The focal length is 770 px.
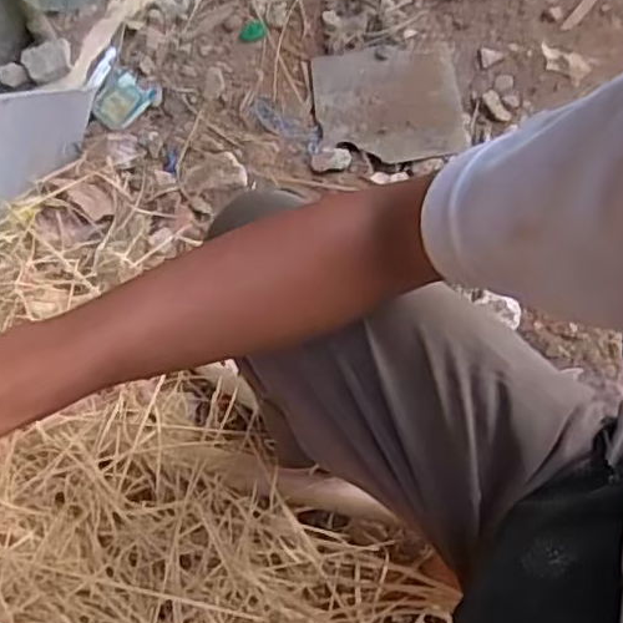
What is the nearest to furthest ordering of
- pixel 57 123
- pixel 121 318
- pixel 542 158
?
pixel 542 158, pixel 121 318, pixel 57 123

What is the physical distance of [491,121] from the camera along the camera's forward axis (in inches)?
44.07

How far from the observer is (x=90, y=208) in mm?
1057

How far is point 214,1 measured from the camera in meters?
1.213

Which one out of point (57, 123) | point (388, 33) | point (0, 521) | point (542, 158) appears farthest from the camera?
point (388, 33)

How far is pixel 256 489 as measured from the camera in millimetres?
832

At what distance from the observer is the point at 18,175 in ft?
3.389

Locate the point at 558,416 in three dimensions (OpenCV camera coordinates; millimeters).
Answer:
(171, 73, 535)

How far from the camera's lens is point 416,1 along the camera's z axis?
1.205 metres

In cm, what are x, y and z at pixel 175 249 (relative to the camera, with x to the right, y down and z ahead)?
(-18.4, -8.3, 102.9)

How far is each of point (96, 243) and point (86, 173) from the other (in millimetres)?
111

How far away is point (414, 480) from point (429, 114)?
71.1 cm

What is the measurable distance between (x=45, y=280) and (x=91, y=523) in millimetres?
313

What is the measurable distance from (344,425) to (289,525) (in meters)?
0.313

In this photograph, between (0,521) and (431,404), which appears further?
(0,521)

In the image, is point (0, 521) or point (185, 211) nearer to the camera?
point (0, 521)

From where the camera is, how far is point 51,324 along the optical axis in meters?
0.413

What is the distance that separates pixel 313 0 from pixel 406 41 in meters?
0.168

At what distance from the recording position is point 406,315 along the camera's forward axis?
51.3 centimetres

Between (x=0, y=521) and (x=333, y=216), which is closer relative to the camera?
(x=333, y=216)

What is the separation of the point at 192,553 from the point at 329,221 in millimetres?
518

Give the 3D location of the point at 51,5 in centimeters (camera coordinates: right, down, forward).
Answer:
(-39.4, -46.3, 115.2)

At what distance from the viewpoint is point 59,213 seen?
40.74 inches
